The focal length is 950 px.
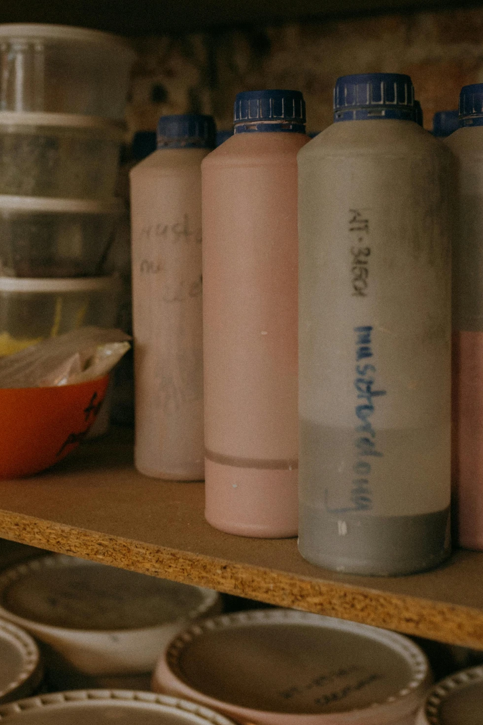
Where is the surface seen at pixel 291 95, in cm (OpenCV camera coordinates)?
(4, -22, 76)

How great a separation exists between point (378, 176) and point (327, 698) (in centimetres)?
61

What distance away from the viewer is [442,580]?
688 millimetres

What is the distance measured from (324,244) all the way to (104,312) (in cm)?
53

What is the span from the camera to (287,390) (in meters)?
0.78

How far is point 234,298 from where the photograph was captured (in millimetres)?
777

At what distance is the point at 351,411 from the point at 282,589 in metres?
0.14

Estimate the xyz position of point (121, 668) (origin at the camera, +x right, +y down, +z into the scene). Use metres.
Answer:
(-0.14, 0.36, 1.16)

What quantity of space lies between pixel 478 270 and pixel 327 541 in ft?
0.77

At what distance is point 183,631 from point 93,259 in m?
0.46

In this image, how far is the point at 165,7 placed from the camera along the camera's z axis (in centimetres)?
118

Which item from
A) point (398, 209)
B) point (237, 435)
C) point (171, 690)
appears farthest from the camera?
point (171, 690)

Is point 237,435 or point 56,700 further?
point 56,700

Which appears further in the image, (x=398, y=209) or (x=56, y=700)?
(x=56, y=700)

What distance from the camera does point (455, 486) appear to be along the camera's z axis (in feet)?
2.48

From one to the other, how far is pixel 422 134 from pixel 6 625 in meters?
0.84

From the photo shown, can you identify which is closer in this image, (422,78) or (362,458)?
(362,458)

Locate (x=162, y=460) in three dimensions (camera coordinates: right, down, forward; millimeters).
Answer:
(-79, 98, 966)

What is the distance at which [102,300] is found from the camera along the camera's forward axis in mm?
1156

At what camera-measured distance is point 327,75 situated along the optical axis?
1.22m

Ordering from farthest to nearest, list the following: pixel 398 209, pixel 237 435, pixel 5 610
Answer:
pixel 5 610, pixel 237 435, pixel 398 209

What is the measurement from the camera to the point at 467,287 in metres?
0.73

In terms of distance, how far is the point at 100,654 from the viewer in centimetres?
116
